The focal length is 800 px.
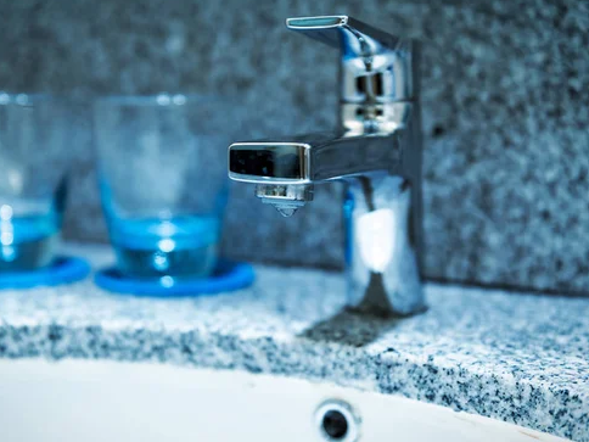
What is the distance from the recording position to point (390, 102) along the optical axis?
480 millimetres

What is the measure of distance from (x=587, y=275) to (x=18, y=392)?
1.29 ft

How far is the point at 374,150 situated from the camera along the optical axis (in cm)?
46

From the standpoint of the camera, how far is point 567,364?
433mm

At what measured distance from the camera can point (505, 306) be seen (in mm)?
556

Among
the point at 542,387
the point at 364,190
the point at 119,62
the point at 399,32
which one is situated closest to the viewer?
the point at 542,387

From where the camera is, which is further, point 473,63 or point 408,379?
point 473,63

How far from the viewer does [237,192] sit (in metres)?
0.67

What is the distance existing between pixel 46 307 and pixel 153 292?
74 millimetres

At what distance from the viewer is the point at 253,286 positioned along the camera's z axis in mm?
609

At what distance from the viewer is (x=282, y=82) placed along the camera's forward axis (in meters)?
0.64

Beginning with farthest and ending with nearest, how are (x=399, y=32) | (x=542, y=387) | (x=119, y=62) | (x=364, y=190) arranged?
(x=119, y=62)
(x=399, y=32)
(x=364, y=190)
(x=542, y=387)

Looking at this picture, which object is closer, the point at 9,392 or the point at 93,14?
the point at 9,392

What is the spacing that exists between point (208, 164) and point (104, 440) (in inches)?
7.9

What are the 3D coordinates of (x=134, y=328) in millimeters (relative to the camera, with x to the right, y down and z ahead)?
(-100, 67, 499)

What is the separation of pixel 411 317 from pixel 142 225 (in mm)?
204

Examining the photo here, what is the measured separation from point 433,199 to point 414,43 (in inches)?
5.9

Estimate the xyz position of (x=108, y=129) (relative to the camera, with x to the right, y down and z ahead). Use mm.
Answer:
(-133, -65, 569)

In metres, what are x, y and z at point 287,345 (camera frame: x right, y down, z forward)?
(0.00, 0.07, 0.47)

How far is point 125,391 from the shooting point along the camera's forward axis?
1.67ft

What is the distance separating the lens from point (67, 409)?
517 mm

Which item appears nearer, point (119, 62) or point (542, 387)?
point (542, 387)

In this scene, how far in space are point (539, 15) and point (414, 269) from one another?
0.20 metres
